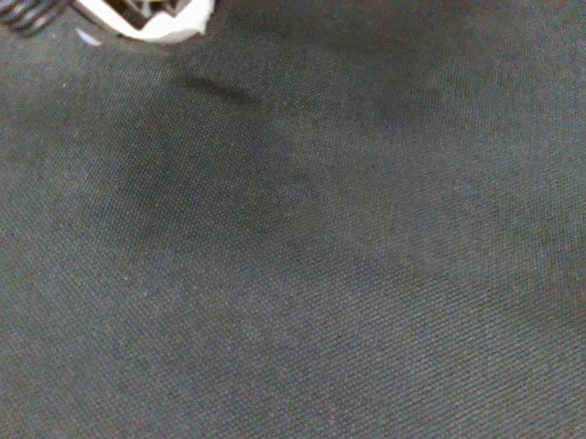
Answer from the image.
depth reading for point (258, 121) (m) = 0.126
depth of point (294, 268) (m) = 0.110
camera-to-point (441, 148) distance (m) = 0.126
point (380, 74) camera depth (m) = 0.134
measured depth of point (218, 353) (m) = 0.102
